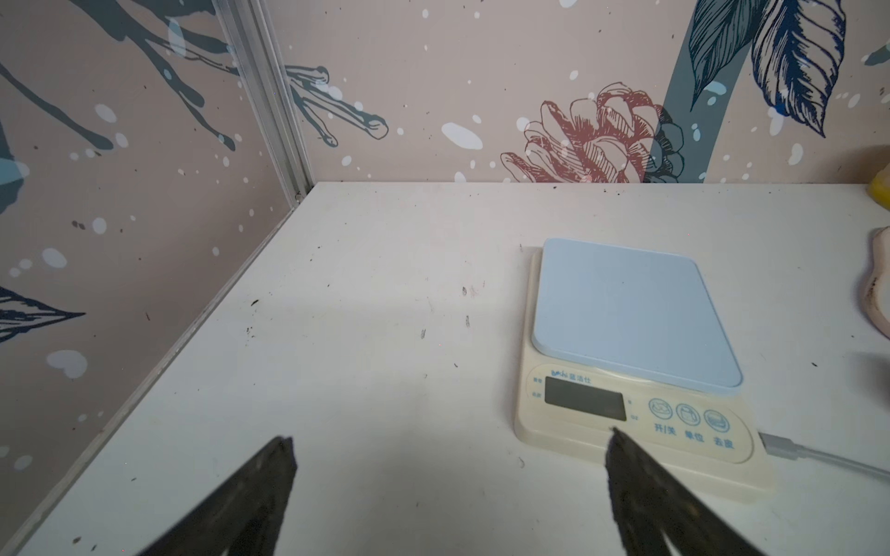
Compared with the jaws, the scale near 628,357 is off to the right.
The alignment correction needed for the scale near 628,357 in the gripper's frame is 0.125 m right and 0.056 m down.
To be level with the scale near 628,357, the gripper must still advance 0.101 m.
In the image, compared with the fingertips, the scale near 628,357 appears higher.
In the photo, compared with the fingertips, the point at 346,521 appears lower.
